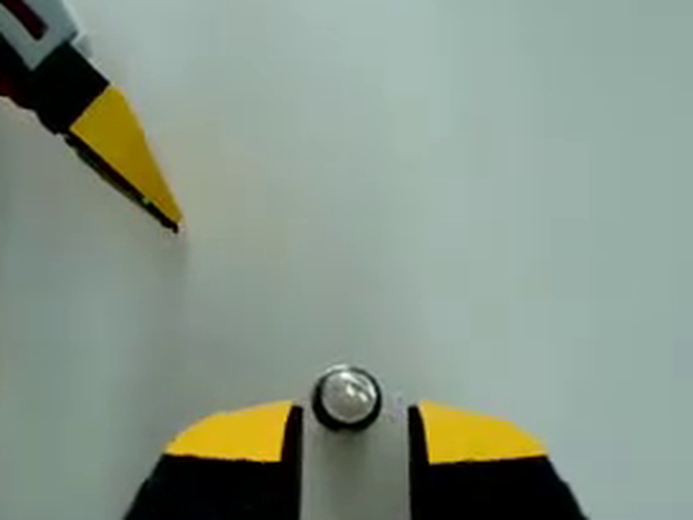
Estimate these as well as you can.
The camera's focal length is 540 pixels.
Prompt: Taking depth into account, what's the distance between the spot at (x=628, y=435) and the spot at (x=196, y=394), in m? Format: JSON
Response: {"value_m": 0.145}

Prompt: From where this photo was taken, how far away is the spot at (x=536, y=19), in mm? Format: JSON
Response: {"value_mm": 213}

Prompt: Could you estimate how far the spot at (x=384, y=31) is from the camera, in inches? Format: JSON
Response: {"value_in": 8.3}

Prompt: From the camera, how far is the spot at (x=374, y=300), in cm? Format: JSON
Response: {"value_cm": 17.8}

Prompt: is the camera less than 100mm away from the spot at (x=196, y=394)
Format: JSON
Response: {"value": false}

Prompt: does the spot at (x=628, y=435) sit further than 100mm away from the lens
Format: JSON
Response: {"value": true}

